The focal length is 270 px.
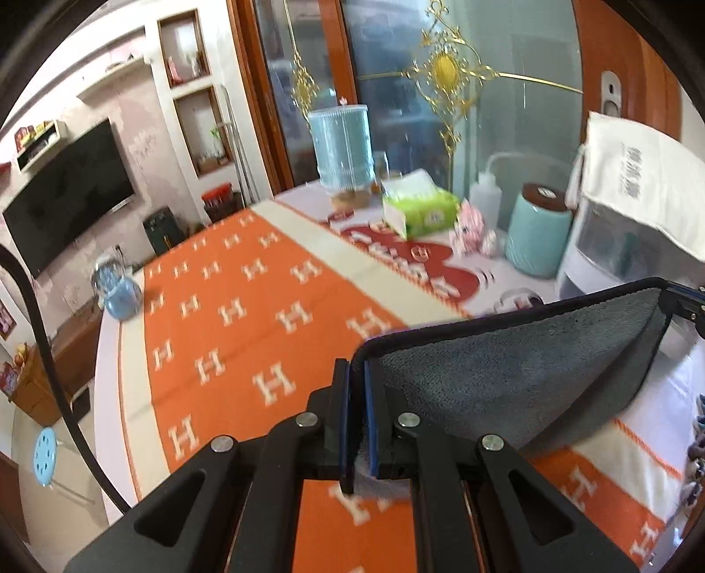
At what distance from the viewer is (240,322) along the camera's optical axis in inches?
16.26

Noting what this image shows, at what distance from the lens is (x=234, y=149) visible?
5.098ft

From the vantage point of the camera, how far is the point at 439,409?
0.367ft

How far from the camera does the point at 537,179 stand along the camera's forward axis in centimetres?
37.7

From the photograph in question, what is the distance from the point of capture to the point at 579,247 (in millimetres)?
245

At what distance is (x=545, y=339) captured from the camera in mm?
112

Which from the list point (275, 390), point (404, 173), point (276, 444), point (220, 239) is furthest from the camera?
point (404, 173)

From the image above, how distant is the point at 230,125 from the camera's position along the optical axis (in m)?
1.44

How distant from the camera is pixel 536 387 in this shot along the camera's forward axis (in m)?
0.11

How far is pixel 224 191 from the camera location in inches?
57.41

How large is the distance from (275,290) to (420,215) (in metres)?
0.30

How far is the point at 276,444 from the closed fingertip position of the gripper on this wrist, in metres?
0.07

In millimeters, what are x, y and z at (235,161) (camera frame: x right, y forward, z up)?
(-801, 1596, 957)

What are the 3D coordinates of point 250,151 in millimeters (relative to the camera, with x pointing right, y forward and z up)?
(-676, 1544, 992)

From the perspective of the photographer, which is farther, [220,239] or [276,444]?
[220,239]

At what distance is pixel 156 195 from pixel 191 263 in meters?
1.45

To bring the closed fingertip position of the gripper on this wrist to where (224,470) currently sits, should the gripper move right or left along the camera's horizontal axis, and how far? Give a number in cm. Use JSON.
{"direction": "left", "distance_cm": 3.0}

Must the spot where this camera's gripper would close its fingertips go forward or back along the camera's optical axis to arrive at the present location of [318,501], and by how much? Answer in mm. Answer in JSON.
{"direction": "forward", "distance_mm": 83}

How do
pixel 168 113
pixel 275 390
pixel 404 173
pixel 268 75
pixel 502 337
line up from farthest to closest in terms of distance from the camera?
1. pixel 168 113
2. pixel 268 75
3. pixel 404 173
4. pixel 275 390
5. pixel 502 337

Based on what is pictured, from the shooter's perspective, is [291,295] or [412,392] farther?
[291,295]

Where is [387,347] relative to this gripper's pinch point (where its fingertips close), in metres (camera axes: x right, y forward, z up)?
(0.017, -0.011, 0.013)

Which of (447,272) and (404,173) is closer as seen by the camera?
(447,272)

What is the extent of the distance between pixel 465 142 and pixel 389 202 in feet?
0.77

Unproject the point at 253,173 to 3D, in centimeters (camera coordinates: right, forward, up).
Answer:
(-67.1, 163.8, 86.1)

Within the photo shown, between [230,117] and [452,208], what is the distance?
5.689ft

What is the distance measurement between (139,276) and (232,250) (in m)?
0.33

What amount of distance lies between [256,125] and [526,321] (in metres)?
1.57
